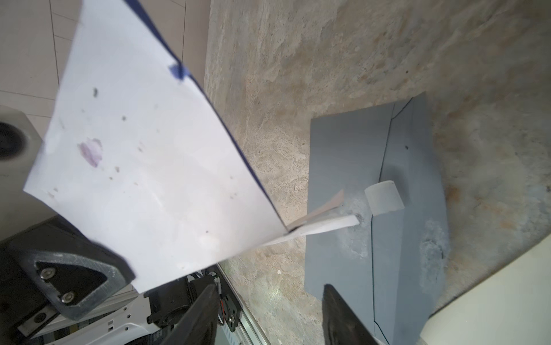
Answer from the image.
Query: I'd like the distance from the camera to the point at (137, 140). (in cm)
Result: 7.2 centimetres
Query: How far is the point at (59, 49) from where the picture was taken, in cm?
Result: 41.7 centimetres
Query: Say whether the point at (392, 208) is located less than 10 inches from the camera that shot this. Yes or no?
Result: yes
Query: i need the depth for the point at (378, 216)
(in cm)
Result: 19.6 centimetres
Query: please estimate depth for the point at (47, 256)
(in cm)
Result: 11.6 centimetres
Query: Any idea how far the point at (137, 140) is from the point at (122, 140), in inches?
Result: 0.3 inches
